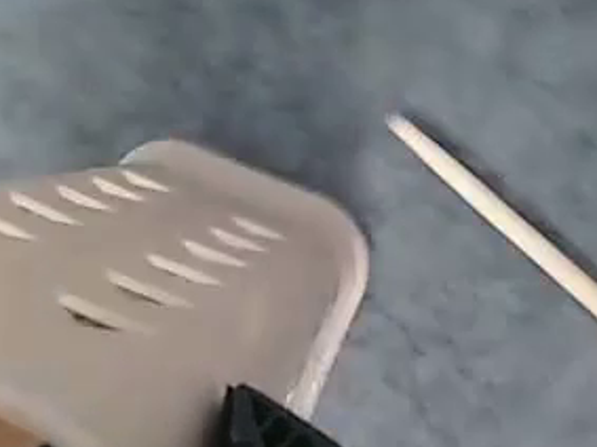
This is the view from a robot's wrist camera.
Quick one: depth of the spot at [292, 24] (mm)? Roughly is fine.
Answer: Roughly 248 mm from the viewpoint.
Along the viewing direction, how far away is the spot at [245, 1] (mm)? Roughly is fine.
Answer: Approximately 253 mm.
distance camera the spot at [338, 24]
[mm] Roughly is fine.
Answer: 244 mm.
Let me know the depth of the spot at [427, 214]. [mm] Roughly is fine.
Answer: The depth is 238 mm.
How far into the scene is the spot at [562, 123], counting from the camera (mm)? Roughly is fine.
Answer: Depth: 225 mm.
